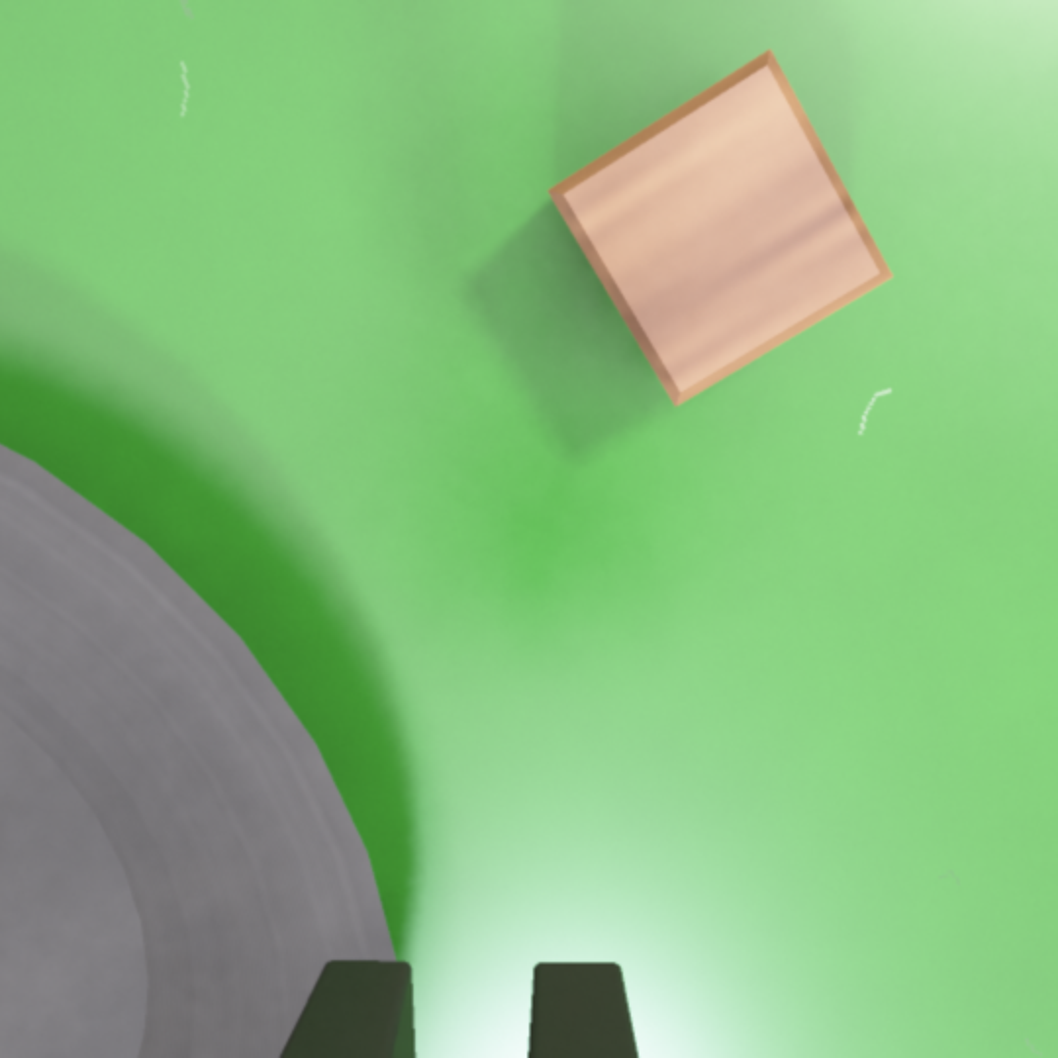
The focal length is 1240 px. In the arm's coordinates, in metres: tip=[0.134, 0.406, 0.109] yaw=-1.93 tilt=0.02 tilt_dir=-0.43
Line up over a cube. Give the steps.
Cube: pixel (721, 230)
Going straight down, the gripper lands at: (515, 738)
Gap right in the picture ≈ 0.025 m
Gap up in the picture ≈ 0.072 m
Picture right, in the arm's axes = (cos(yaw), sin(yaw)) = (cos(-1.93), sin(-1.93)) = (-0.352, -0.936)
Picture up, in the arm's axes = (-sin(yaw), cos(yaw)) = (0.936, -0.352)
Move = gap right × picture right + gap up × picture up = 0.025 × (-0.352, -0.936) + 0.072 × (0.936, -0.352) = (0.059, -0.049) m
Target = tip + move = (0.134, 0.406) + (0.059, -0.049) = (0.193, 0.357) m
Length of the move = √(0.059² + (-0.049)²) = 0.077 m
Already lined up (within 0.02 m)? 0.077 ≥ 0.02, so no
